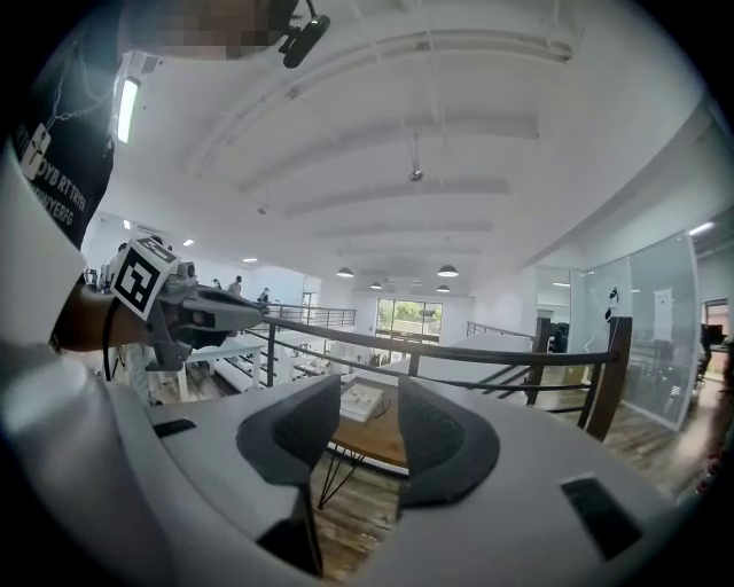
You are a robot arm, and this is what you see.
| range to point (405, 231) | 195.2 in. |
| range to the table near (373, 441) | 21.5 in. |
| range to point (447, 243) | 213.8 in. |
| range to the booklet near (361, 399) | 31.2 in. |
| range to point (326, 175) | 126.9 in. |
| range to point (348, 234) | 216.7 in. |
